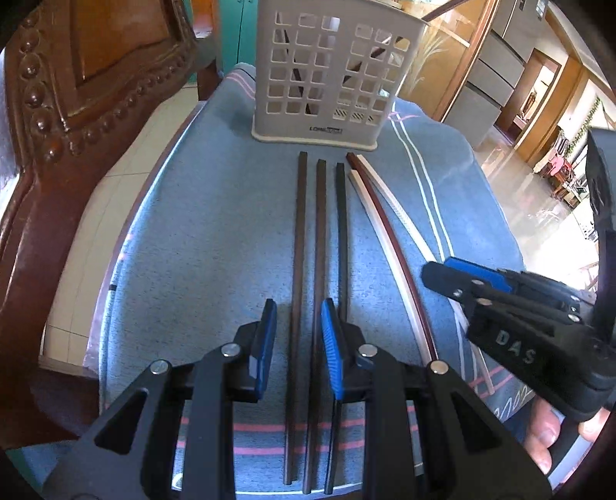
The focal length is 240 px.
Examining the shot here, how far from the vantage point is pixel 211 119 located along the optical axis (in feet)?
0.603

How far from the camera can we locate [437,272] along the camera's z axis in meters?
0.129

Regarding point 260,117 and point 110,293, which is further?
point 260,117

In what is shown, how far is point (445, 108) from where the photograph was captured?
0.660 m

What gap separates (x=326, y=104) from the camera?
0.602ft

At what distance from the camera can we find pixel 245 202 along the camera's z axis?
16.5 centimetres

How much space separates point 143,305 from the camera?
0.103 metres

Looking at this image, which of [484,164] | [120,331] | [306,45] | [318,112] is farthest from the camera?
[484,164]

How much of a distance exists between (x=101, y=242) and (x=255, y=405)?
749 millimetres

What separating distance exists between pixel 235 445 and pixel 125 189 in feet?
2.883

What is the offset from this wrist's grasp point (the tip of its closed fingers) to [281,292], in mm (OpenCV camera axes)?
(-9, -10, 3)

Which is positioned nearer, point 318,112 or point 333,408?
point 333,408

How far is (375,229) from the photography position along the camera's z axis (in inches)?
6.60

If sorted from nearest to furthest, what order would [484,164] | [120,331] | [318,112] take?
[120,331] → [318,112] → [484,164]

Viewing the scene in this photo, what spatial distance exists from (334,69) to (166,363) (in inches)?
8.57

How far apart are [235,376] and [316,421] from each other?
2.53 inches

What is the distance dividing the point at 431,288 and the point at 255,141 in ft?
0.639

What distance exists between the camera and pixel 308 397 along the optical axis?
0.105 m

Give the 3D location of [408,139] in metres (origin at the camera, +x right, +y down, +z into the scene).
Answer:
(0.140, -0.138, 0.253)

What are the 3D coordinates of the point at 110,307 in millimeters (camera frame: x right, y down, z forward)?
(-103, 33, 97)

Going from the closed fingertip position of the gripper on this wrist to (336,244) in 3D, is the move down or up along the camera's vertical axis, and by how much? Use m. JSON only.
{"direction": "up", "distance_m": 0.037}

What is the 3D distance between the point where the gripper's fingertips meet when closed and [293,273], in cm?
2.2

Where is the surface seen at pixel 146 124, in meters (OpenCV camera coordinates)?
(-0.739, -0.607, 0.872)

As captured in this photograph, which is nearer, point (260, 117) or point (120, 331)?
point (120, 331)

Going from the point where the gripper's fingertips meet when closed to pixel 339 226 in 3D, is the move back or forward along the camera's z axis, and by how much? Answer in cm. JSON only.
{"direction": "forward", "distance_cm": 3.4}

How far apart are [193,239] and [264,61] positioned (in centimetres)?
14.7

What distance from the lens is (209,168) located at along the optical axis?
16.6 centimetres
